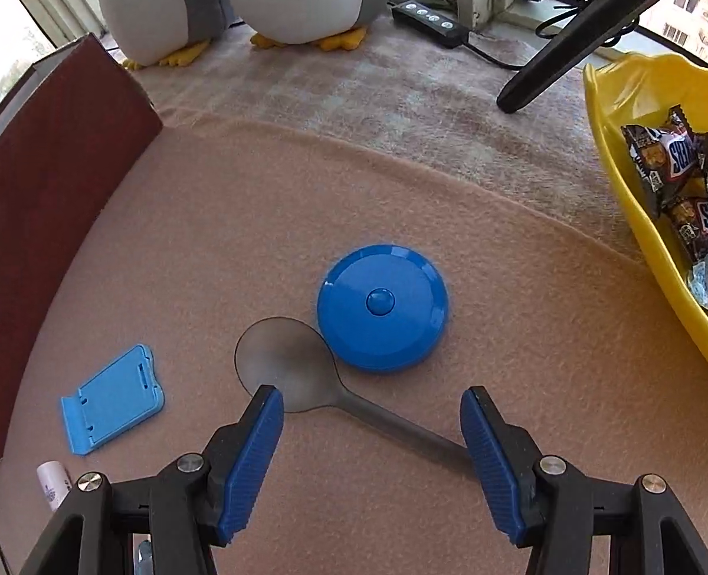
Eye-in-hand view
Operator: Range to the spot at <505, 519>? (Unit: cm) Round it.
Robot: I'd say 6 cm.
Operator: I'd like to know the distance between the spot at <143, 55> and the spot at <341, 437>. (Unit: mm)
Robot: roughly 399 mm
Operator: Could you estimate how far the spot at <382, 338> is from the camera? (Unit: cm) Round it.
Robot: I'd say 13 cm.
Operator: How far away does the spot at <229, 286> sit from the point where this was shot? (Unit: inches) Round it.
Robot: Estimated at 7 in.
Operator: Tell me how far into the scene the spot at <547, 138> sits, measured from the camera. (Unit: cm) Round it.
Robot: That's 17 cm.
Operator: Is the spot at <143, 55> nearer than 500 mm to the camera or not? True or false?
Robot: true
